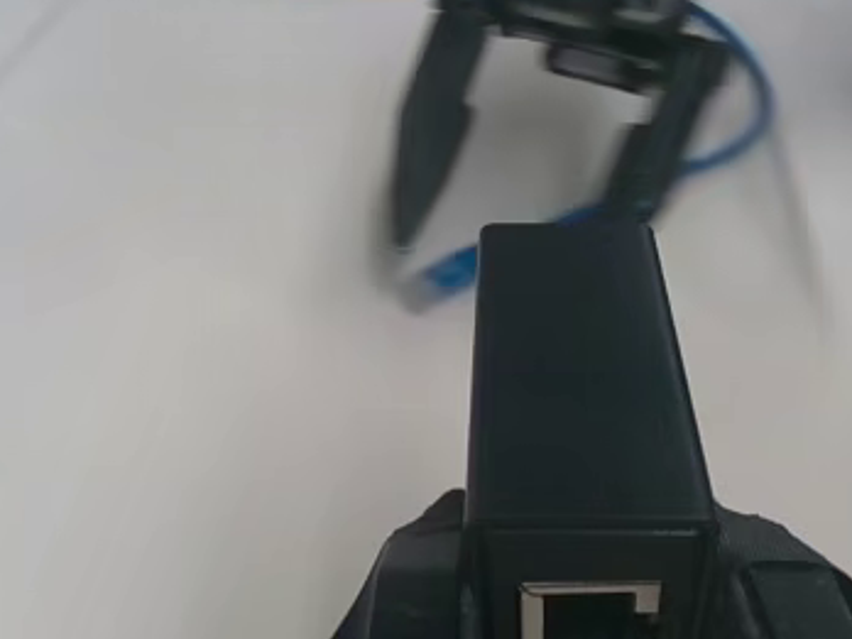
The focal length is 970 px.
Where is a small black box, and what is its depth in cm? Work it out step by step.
Pixel: (588, 498)
Opposite edges: (471, 544), (708, 544)
Size in pixels = 708 − 471 = 237 px
True size ≈ 1.8 cm
Distance = focal length × true size ÷ size in pixels = 970 × 1.8 ÷ 237 = 7.4 cm
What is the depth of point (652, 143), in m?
0.268
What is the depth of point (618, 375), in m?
0.091
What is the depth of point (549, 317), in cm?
10.0
